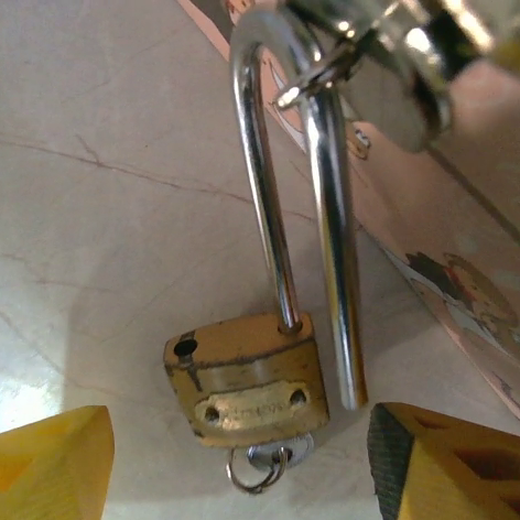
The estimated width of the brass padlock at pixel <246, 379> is 0.029 meters.
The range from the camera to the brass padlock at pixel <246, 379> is 0.081 meters.
